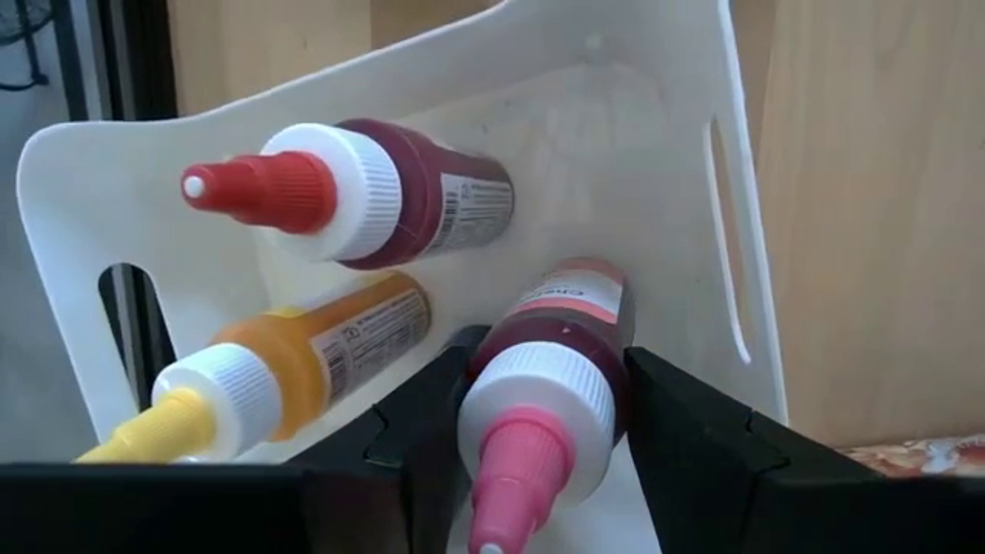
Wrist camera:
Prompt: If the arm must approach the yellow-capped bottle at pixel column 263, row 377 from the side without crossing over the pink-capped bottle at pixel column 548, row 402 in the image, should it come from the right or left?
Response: Left

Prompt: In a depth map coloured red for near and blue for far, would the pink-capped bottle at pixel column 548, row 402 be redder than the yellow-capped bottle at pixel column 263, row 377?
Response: Yes

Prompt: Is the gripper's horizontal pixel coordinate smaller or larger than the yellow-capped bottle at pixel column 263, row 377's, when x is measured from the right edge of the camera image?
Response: Smaller

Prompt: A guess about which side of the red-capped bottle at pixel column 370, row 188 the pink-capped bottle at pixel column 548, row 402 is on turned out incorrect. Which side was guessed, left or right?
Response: Left

